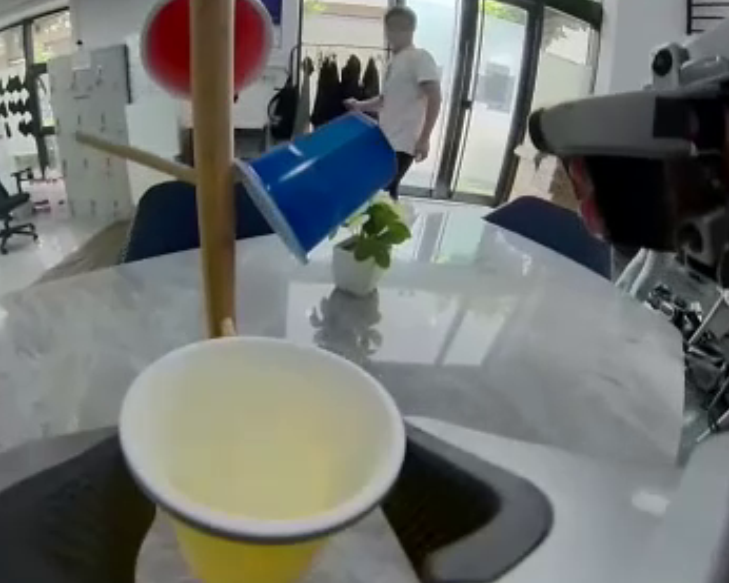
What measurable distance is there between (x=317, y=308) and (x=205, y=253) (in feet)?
0.879

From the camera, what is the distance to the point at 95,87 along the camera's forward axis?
1835mm

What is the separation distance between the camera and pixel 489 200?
399.5cm

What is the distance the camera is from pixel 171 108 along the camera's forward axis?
212.6 cm

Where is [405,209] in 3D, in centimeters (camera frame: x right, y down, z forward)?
(5.7, -10.8, 42.2)

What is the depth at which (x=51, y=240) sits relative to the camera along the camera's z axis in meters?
2.057

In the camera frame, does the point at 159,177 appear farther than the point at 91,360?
Yes

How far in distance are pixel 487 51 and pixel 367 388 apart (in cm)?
418.5

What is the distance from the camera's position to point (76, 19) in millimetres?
1658

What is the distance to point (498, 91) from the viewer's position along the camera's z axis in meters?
3.281

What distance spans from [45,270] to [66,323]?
2.549m

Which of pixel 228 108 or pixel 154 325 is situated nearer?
pixel 228 108

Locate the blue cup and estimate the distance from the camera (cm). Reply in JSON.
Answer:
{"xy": [321, 182], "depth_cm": 14.9}

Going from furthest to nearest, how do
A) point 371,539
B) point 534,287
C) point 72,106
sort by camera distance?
point 72,106 → point 534,287 → point 371,539

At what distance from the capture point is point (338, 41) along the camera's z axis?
8.901 feet

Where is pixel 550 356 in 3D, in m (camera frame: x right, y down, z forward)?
(0.258, 0.089, 0.432)

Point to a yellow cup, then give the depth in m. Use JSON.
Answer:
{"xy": [262, 455], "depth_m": 0.075}

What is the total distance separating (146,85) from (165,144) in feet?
2.016

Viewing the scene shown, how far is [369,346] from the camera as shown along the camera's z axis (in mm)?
383
